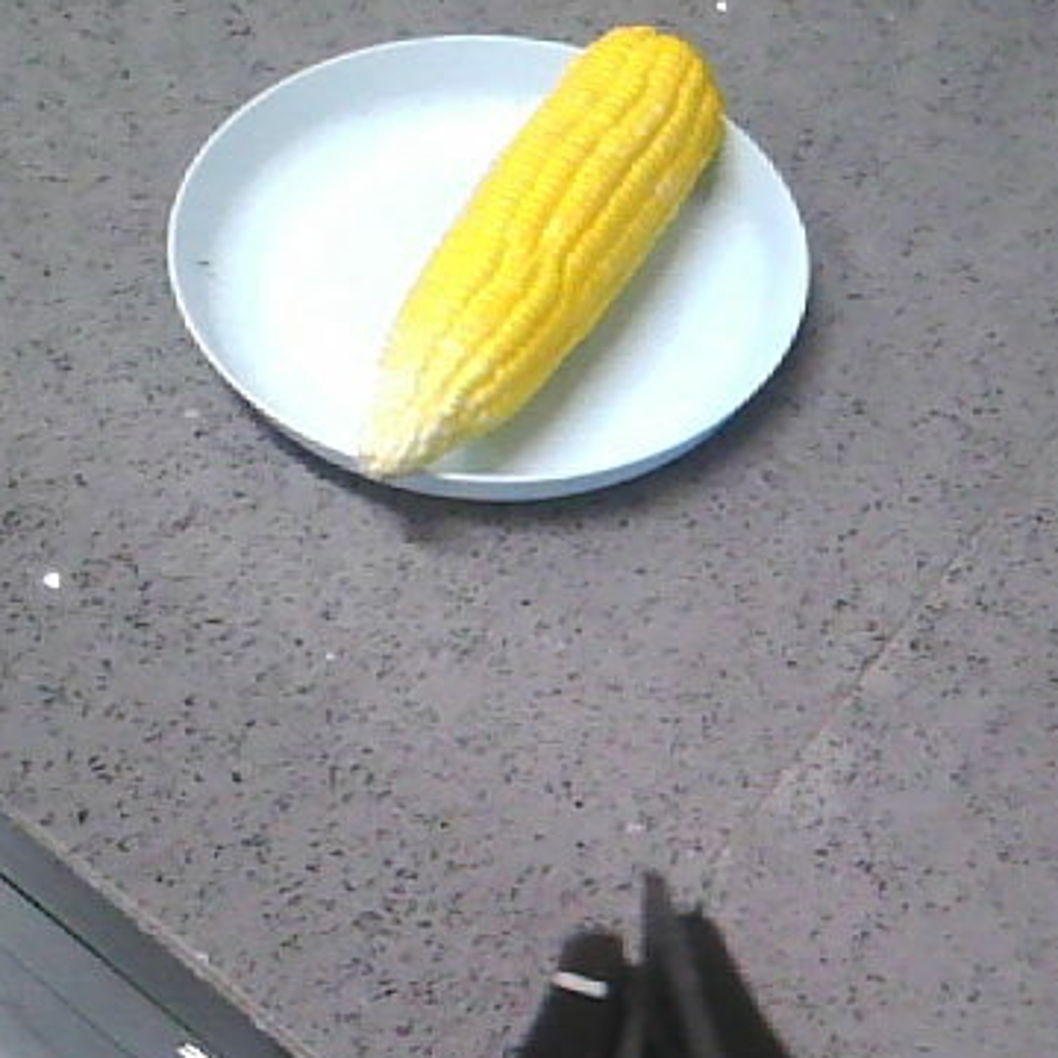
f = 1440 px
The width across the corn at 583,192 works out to 4.6cm.
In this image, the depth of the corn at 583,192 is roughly 40.2cm.
